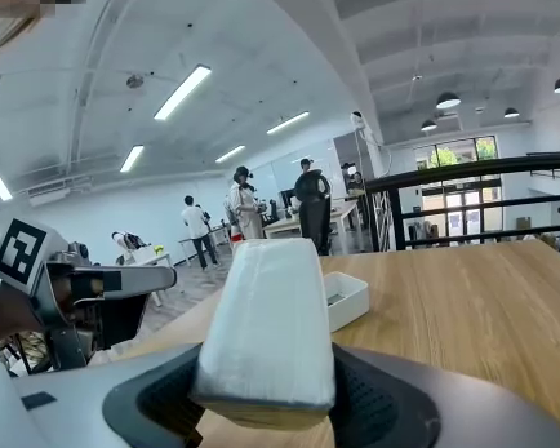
What's the distance from my viewpoint to the spot at pixel (123,196)? 435 centimeters
What depth does the camera see the spot at pixel (98,176) at? 390 centimeters
what depth is the spot at pixel (414,346) at 26 centimeters
Less than 200 centimeters between the lens and the spot at pixel (260,124)? (yes/no) No
Which has the lower depth value, the spot at pixel (147,229) or the spot at pixel (173,185)? The spot at pixel (147,229)
